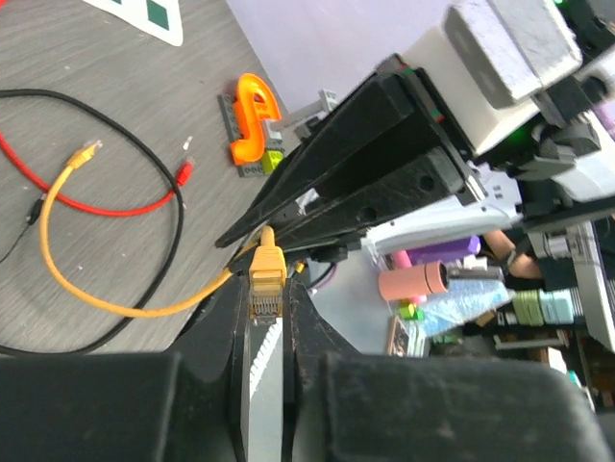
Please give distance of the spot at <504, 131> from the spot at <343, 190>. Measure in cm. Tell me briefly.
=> About 8.0 centimetres, straight-line.
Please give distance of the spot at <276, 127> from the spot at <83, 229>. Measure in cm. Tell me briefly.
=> About 34.7 centimetres, straight-line.
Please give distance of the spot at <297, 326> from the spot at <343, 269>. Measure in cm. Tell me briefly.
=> About 72.1 centimetres, straight-line.
